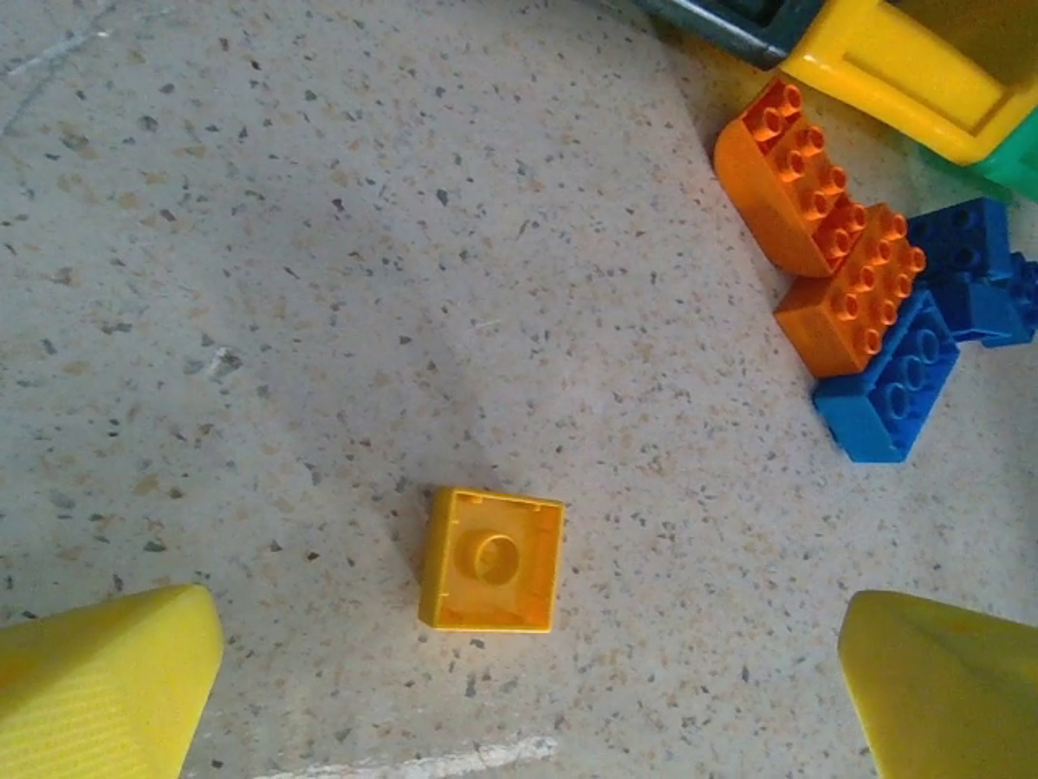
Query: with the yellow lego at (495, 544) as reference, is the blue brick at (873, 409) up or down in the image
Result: up
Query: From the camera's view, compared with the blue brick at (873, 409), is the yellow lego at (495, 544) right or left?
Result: left
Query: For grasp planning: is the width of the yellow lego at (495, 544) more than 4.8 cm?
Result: Nope.
